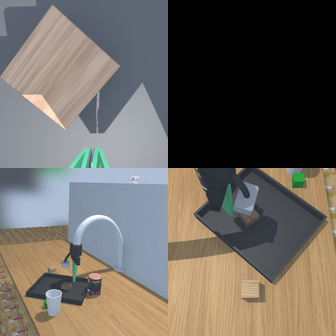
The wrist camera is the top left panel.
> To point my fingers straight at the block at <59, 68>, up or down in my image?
Up.
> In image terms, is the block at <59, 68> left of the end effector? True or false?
True.
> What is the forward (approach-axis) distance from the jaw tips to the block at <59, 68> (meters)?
0.007 m.
